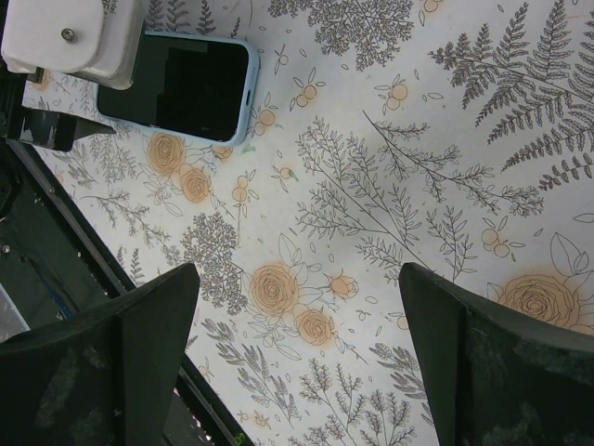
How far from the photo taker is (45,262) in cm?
37.5

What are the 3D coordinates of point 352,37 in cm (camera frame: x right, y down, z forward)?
(3.4, -12.4, 23.8)

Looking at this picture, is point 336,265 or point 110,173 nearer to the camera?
point 336,265

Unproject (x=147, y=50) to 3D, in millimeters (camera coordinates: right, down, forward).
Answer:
(-123, -141, 288)

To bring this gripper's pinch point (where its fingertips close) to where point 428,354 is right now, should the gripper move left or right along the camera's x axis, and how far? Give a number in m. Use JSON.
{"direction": "right", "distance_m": 0.044}

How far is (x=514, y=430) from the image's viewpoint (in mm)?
73

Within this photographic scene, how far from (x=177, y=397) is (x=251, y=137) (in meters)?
0.237

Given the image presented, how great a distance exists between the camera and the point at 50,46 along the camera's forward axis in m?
0.146

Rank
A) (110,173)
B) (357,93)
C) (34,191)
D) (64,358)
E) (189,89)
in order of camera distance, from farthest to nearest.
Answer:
(34,191) → (110,173) → (189,89) → (357,93) → (64,358)

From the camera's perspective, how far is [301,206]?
0.861 ft

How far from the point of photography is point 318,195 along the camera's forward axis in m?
0.256

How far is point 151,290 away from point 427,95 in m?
0.195

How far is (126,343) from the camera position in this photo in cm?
9.1

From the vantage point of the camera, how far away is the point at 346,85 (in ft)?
0.793

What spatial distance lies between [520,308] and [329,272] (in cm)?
12.0

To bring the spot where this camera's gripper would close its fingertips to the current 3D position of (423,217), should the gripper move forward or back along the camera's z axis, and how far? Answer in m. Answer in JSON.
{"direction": "forward", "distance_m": 0.082}

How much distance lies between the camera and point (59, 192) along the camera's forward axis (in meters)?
0.365

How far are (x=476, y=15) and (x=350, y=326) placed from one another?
21.0 centimetres

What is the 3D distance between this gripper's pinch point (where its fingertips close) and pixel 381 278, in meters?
0.112

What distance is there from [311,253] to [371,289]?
49mm

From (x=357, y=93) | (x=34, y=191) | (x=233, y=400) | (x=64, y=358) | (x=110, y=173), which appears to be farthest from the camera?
(x=34, y=191)

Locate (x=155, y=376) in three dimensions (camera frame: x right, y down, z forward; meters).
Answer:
(-0.044, 0.045, 0.108)

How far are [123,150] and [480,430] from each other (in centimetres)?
33.1

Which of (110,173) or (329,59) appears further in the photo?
(110,173)

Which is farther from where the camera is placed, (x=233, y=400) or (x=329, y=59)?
(x=233, y=400)

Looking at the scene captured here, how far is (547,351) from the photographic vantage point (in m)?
0.061

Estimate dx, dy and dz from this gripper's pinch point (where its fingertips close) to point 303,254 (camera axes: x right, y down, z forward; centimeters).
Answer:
(0.4, 0.0, 11.5)
